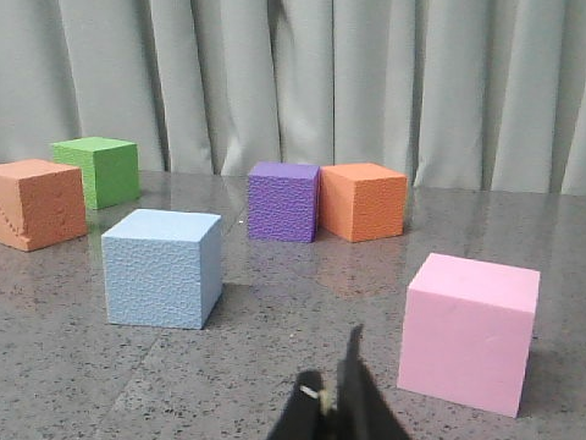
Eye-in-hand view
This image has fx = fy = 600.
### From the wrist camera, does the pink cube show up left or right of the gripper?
Right, that's it.

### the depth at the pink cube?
The depth is 30 cm.

